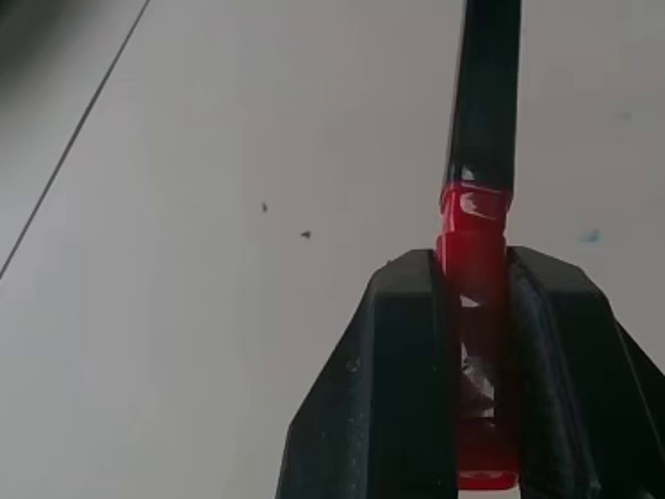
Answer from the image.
Question: Is it the point at (34, 198) or the small red cap @ (469, 216) that's farther from the camera? Tell me briefly.
Answer: That would be the point at (34, 198).

Question: How far is the point at (320, 432) from the small red cap @ (469, 216)? Tell me briefly.
Answer: I'd say 1.5 in.

Question: Nearer to camera: the point at (480, 91), or the point at (642, 444)? Tell me briefly.
Answer: The point at (642, 444) is closest.

Question: The point at (516, 11) and the point at (480, 91): distance? Tell me briefly.
Answer: Straight line: 0.6 in.

Question: Given the point at (65, 40) and the point at (516, 11), return the one farther from the camera. Tell me briefly.
Answer: The point at (65, 40), I'd say.

Question: At what distance from the camera does the point at (320, 432) appear? Tell me briefly.
Answer: Somewhere near 2.6 in.

